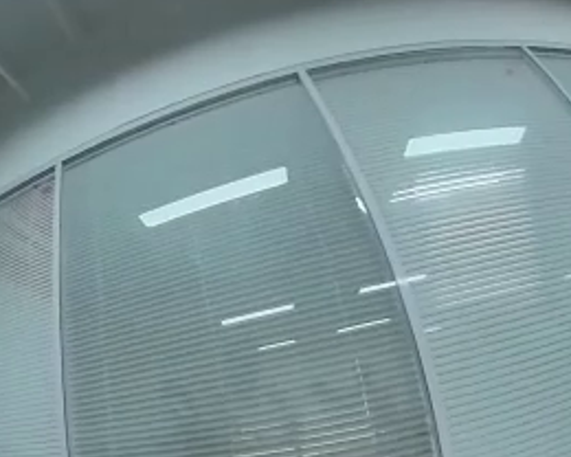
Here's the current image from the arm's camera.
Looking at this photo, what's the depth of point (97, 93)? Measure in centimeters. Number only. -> 155.1
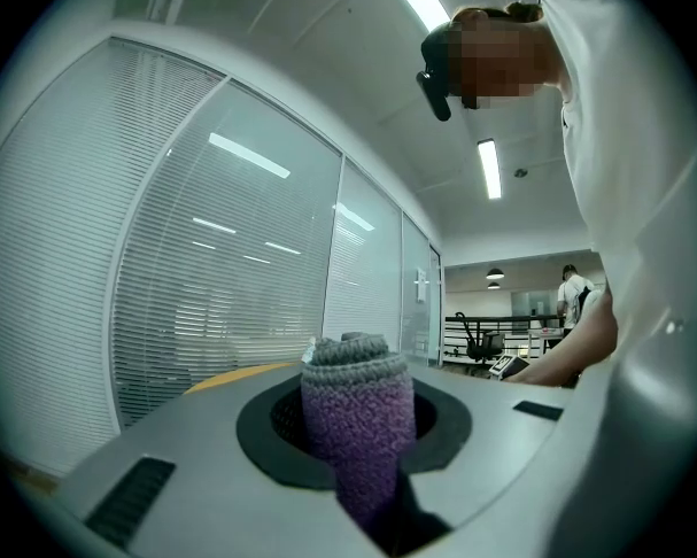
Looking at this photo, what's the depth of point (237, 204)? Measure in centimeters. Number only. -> 75.0
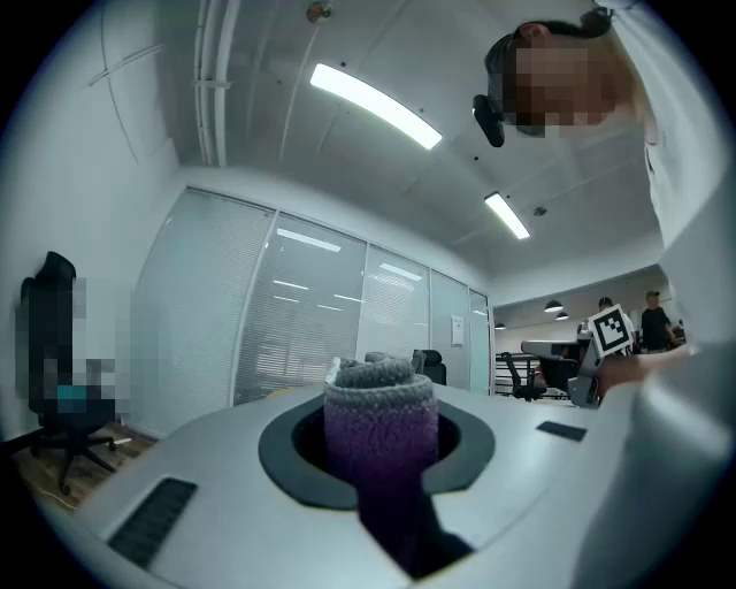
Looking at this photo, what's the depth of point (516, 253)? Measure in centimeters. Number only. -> 321.8
